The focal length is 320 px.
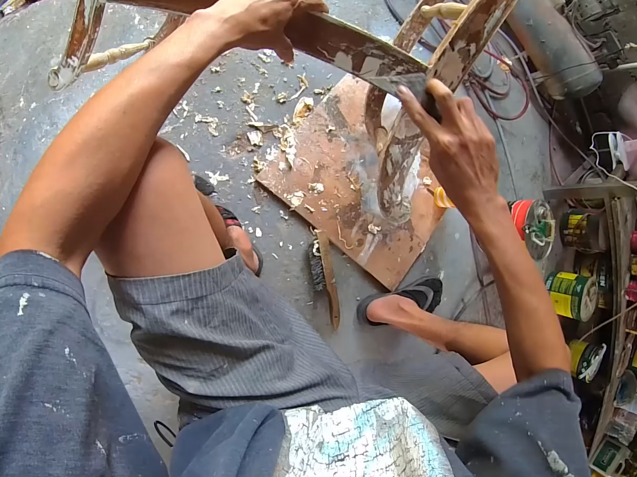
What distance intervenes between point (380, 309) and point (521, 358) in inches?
17.69

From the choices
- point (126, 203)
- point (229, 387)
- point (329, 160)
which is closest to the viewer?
point (126, 203)

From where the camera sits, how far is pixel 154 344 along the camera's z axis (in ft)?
0.841

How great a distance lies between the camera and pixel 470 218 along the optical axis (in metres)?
0.331

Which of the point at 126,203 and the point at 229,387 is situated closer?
the point at 126,203

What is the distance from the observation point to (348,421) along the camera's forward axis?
0.303 m

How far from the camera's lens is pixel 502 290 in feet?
1.032

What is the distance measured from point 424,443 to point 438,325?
41.8 centimetres

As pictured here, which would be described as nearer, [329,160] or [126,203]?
[126,203]

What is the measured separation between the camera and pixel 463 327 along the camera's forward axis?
0.567 metres

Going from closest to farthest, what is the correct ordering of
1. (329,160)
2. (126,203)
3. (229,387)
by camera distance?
(126,203)
(229,387)
(329,160)

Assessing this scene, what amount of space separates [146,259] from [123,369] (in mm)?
623

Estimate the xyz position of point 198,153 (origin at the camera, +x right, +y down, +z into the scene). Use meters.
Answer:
(-0.266, -0.196, 0.666)

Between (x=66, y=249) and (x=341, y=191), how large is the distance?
64.4 cm

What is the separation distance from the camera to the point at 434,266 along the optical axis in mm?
862

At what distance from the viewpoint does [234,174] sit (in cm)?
68.9

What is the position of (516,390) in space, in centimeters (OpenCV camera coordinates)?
(22.6, 16.2, 27.4)

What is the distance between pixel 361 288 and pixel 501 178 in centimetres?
63.0

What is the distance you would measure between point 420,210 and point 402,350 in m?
0.383

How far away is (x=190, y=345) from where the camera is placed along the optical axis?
0.264m

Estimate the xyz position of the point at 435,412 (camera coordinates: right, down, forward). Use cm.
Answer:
(18.9, 26.3, 41.6)

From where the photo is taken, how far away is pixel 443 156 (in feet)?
1.057
